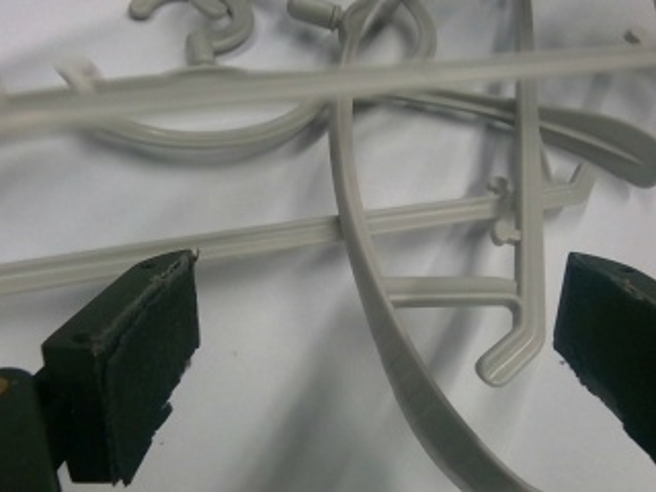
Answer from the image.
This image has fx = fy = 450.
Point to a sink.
not in this picture
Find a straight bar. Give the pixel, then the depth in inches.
(x=242, y=240), 6.7 inches
